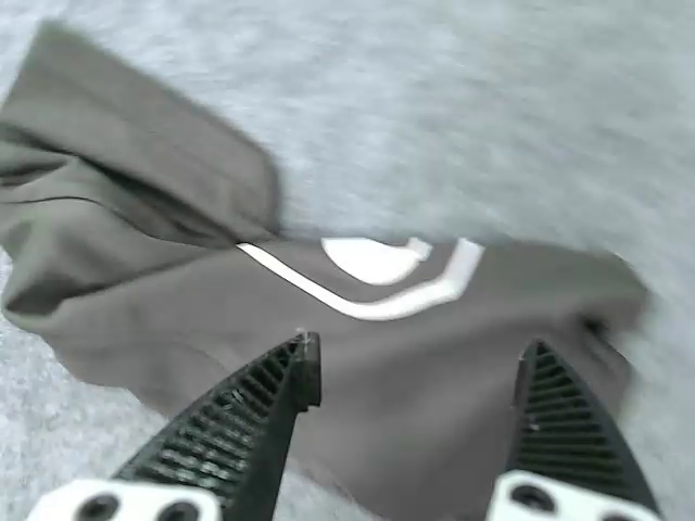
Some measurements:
Q: Depth reading at the point at (x=136, y=428)? I need it in millimeters.
A: 229
Q: More than 130 millimeters between the camera and the point at (x=544, y=130)? (yes/no)
A: Yes.
Q: Tell me the distance from the viewpoint to the point at (x=243, y=100). I need it in millimeters.
A: 217
Q: Is the point at (x=480, y=55) out past 100 millimeters from the camera? (yes/no)
A: Yes.
